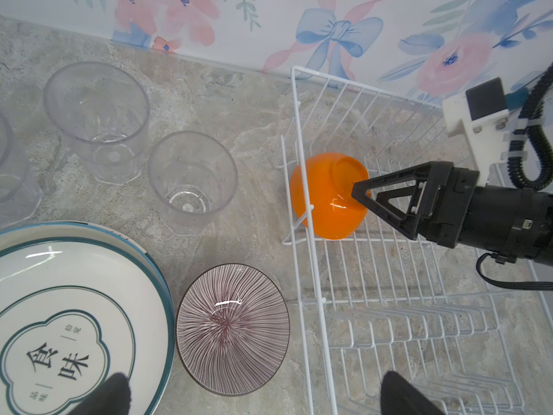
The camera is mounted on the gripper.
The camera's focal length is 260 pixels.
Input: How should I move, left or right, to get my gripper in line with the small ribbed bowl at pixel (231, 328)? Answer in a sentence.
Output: For alignment with the small ribbed bowl, the direction of travel is left.
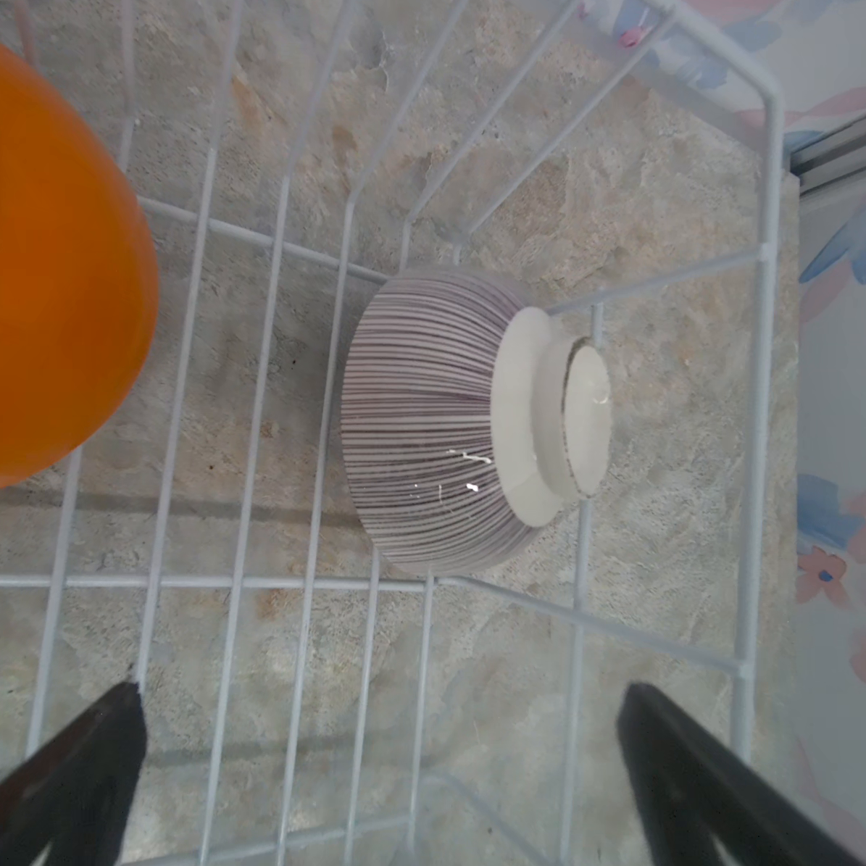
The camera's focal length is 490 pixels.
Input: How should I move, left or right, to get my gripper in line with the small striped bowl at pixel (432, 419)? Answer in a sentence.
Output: For alignment with the small striped bowl, the direction of travel is right.
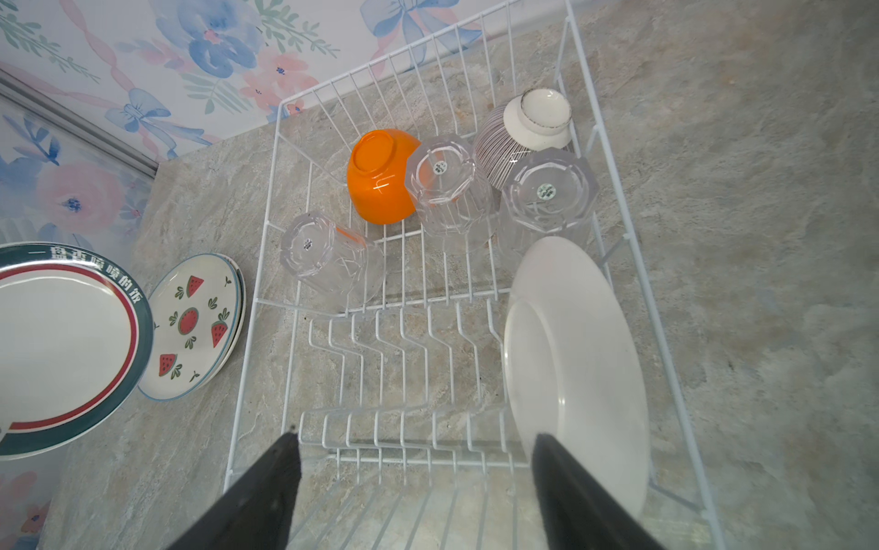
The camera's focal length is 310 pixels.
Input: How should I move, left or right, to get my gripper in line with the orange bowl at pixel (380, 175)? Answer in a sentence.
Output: For alignment with the orange bowl at pixel (380, 175), the direction of travel is left.
